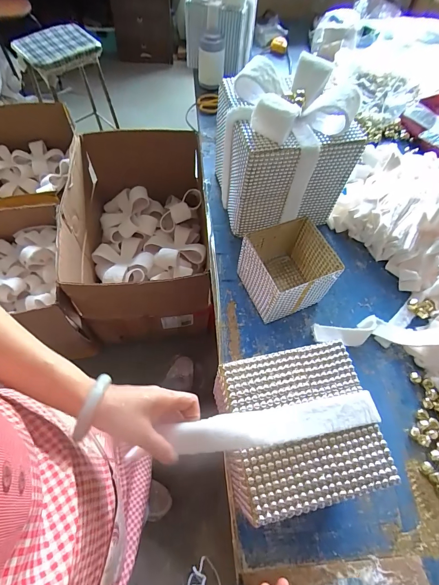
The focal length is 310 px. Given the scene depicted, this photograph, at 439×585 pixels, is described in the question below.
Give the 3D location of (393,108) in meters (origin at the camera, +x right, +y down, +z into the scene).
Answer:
(0.774, -0.815, 1.386)

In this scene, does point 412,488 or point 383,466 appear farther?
point 412,488

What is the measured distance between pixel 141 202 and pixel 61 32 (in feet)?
4.218

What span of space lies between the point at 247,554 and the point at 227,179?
0.824 meters

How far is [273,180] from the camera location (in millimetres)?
739

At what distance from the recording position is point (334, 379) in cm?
47.3

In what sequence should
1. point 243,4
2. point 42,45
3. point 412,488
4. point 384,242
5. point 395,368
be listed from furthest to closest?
point 42,45 > point 243,4 > point 384,242 > point 395,368 > point 412,488

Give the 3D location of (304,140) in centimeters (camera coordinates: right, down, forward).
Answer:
(18.7, -33.5, 68.8)

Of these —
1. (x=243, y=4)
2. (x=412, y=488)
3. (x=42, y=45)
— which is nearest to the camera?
(x=412, y=488)

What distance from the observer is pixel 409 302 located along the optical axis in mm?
820

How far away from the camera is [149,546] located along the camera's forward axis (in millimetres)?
1149

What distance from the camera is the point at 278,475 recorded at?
0.403m

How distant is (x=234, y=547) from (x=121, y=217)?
137.2 centimetres

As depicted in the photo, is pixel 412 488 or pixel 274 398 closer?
pixel 274 398

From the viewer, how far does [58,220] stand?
41.63 inches

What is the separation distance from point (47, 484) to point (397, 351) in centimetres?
74.7

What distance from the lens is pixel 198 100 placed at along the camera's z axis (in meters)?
1.239

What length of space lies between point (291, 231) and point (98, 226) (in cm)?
116.6

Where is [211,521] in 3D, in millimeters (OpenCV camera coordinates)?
(-28, 848, 1159)

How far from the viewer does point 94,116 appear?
2.186 m

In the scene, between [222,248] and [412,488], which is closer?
[412,488]

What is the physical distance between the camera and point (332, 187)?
831 mm

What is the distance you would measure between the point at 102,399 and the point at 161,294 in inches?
26.57
